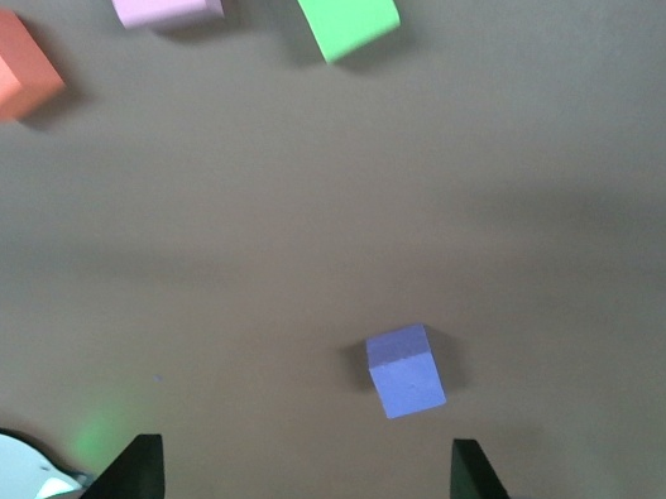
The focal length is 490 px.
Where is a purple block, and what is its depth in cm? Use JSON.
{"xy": [403, 370], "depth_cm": 45.0}
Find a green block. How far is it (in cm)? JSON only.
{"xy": [348, 4], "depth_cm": 33.8}
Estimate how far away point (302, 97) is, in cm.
41.8
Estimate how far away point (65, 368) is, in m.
0.52
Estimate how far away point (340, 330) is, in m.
0.50
